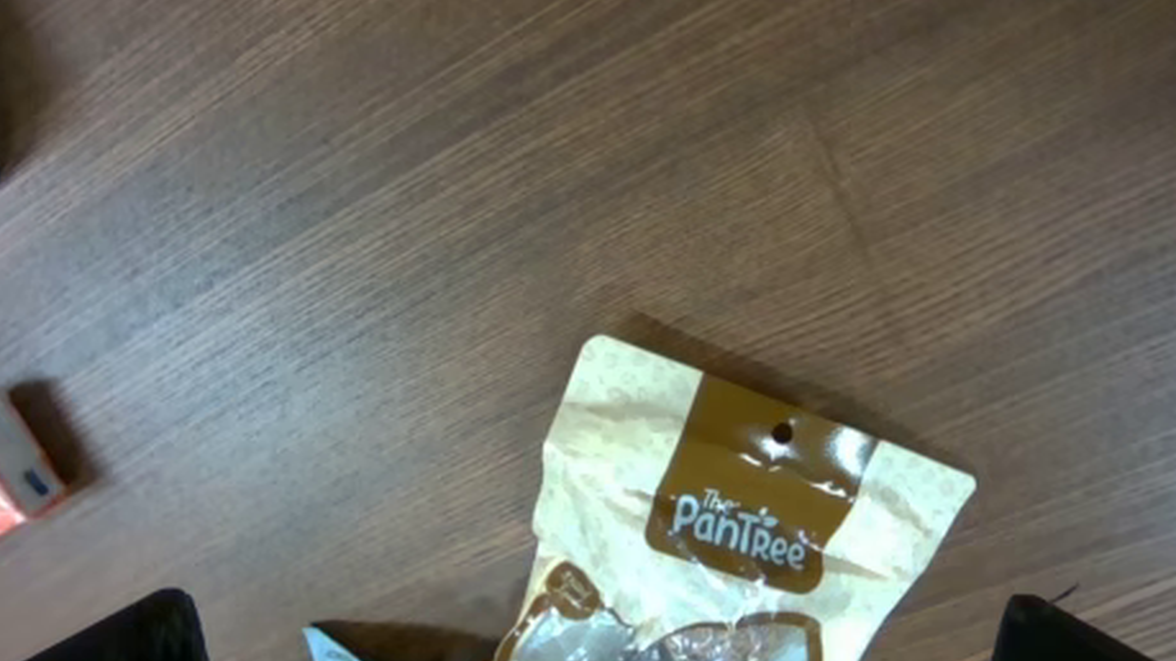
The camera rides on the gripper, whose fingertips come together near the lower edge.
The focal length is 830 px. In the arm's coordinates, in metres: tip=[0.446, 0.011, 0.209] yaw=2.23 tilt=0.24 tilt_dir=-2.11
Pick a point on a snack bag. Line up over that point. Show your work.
Snack bag: pixel (739, 523)
Going straight down, the gripper lands at: (653, 305)
Offset right in the picture ≈ 0.033 m
Offset up in the picture ≈ -0.074 m
Picture right, in the arm's axes = (cos(yaw), sin(yaw)) = (cos(2.23), sin(2.23)) = (-0.612, 0.790)
Picture up, in the arm's axes = (-sin(yaw), cos(yaw)) = (-0.790, -0.612)
Move = offset right × picture right + offset up × picture up = 0.033 × (-0.612, 0.790) + (-0.074) × (-0.790, -0.612) = (0.038, 0.071) m
New position = tip + move = (0.446, 0.011) + (0.038, 0.071) = (0.484, 0.082) m
Length of the move = √(0.038² + 0.071²) = 0.081 m
Lined up to begin with (within 0.02 m)? 0.081 ≥ 0.02, so no
